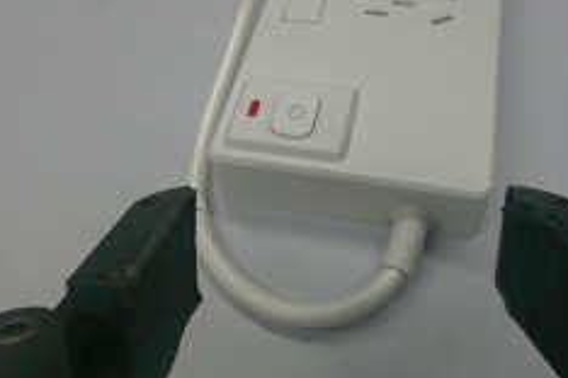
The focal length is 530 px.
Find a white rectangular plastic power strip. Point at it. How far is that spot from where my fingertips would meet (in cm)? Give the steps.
Where the fingertips would meet: pixel (341, 221), depth: about 11.2 cm
White rectangular plastic power strip: pixel (355, 132), depth: about 16.3 cm
Ahead = object depth - fingertip depth = 16.3 - 11.2 = 5.1 cm
Right of the fingertips: about 0.8 cm
Down from the fingertips: about -2.5 cm
Distance = sqrt(ahead^2 + right^2 + down^2) = sqrt(5.1^2 + 0.8^2 + (-2.5)^2) = 5.7 cm
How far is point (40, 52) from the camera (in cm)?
23.2
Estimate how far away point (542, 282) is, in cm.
8.7
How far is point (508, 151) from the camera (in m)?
0.184
